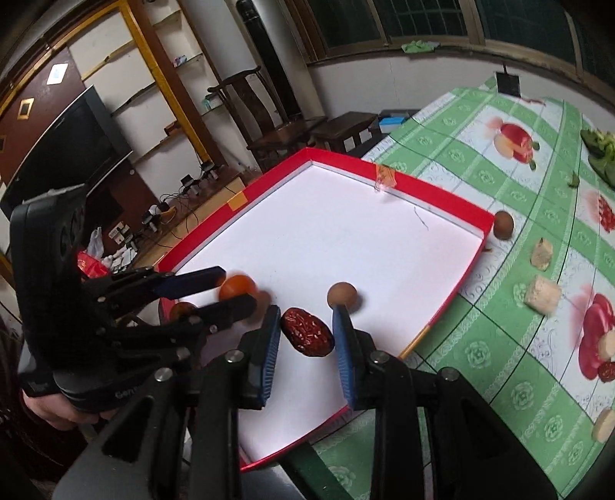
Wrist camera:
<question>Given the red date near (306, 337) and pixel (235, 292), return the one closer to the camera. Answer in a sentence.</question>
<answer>The nearer one is the red date near (306, 337).</answer>
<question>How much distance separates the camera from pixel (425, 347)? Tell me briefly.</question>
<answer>Maybe 0.138 metres.</answer>
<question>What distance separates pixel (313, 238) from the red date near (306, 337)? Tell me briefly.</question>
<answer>Around 0.131 metres.</answer>
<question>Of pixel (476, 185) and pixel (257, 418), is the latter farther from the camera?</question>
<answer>No.</answer>
